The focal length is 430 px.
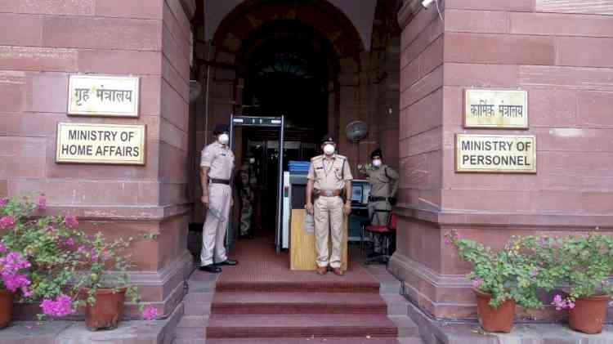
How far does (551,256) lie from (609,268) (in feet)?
1.60

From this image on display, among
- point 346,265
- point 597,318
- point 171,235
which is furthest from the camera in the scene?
point 346,265

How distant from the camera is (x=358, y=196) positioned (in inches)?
337

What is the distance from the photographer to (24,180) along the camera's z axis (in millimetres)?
4211

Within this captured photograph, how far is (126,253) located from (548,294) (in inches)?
167

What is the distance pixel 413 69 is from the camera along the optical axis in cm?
532

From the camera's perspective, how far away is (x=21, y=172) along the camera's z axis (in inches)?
166

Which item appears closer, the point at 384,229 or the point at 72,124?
the point at 72,124

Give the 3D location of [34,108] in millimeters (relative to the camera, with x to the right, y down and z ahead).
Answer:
(-2696, -632, 4254)

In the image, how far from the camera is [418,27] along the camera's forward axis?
5.14 m

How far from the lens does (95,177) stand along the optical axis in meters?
4.26

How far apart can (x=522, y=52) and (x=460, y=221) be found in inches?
75.6

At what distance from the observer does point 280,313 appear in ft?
15.1

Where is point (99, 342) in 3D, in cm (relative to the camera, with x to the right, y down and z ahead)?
(-176, 145, 364)

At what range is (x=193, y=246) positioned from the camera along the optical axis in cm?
751

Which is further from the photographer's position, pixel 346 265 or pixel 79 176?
pixel 346 265

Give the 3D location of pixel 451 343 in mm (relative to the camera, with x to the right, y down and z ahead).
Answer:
(1280, 1514, 3783)

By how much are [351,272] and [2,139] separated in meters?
4.18

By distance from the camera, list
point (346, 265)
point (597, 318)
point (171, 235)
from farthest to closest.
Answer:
point (346, 265), point (171, 235), point (597, 318)

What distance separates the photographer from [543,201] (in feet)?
14.6

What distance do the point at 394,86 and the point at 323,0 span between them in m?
2.58

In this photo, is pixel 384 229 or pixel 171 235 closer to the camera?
pixel 171 235

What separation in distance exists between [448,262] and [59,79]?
4.31 m
